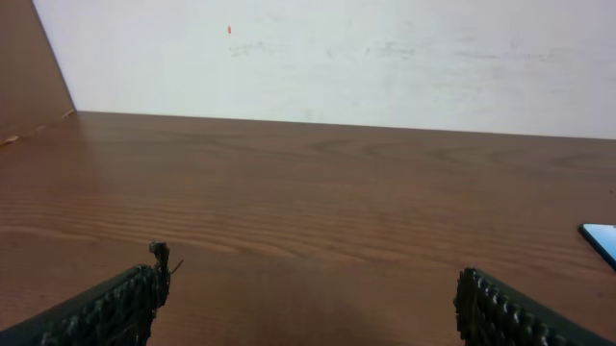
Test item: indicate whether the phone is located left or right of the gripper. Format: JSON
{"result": "right"}
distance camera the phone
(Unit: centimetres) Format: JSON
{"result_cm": 34.7}
